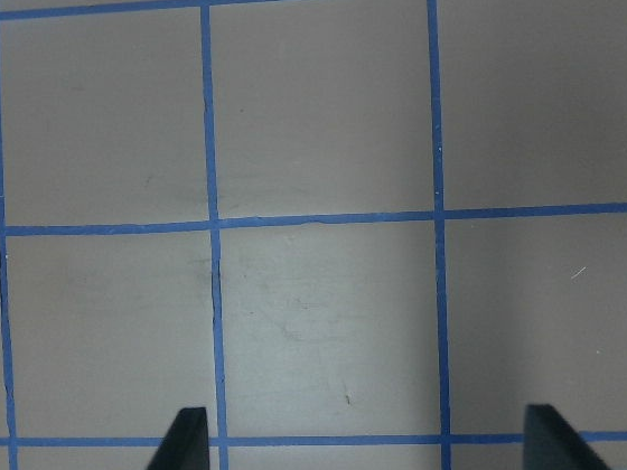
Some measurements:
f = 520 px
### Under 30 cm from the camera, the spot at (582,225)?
No.

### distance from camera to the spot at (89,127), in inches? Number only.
22.6

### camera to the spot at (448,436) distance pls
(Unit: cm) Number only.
55.4

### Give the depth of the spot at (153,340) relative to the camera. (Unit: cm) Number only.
57.7

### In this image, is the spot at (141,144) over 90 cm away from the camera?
No.

